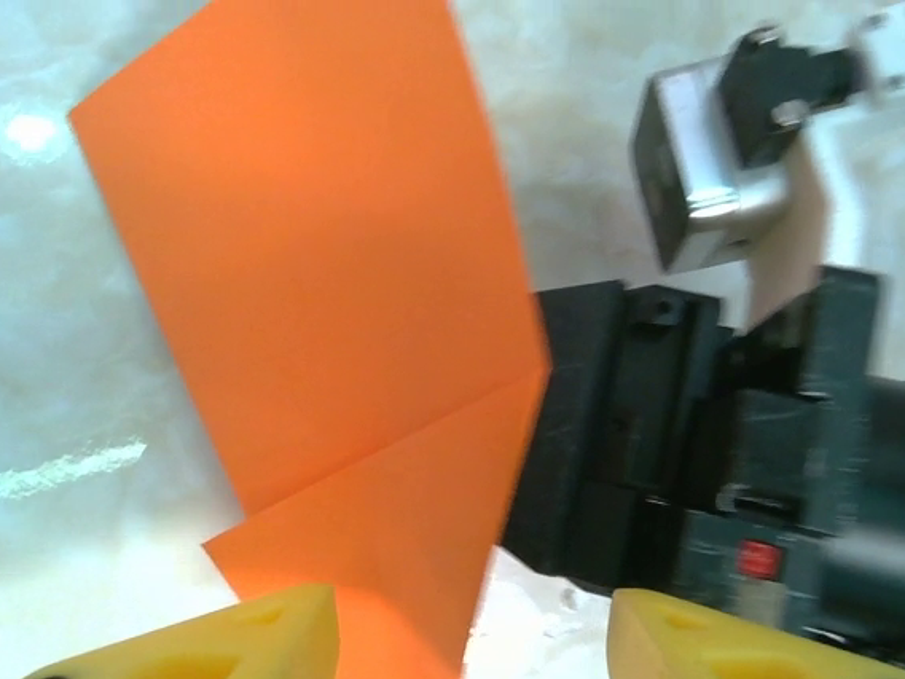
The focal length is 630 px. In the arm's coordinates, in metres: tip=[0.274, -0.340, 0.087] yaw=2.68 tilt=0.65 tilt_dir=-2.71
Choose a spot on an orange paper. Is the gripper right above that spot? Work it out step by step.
Orange paper: pixel (346, 282)
Spot straight below the gripper: (345, 527)
Gap right in the picture ≈ -0.013 m
Gap up in the picture ≈ 0.055 m
Picture right, in the arm's axes = (cos(yaw), sin(yaw)) = (cos(2.68), sin(2.68)) = (-0.895, 0.445)
Picture up, in the arm's axes = (-sin(yaw), cos(yaw)) = (-0.445, -0.895)
Move = gap right × picture right + gap up × picture up = -0.013 × (-0.895, 0.445) + 0.055 × (-0.445, -0.895) = (-0.013, -0.055) m
Goal = tip + move = (0.274, -0.340) + (-0.013, -0.055) = (0.261, -0.395) m
Distance to move = √((-0.013)² + (-0.055)²) = 0.057 m
Lined up (within 0.02 m)? 0.057 ≥ 0.02, so no
